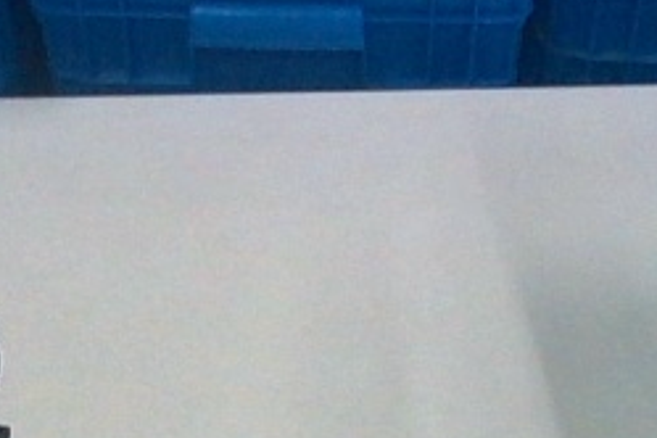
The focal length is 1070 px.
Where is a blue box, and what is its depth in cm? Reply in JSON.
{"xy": [125, 27], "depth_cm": 64.8}
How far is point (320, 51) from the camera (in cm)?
65.1
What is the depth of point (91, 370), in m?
0.428
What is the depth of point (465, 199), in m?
0.528
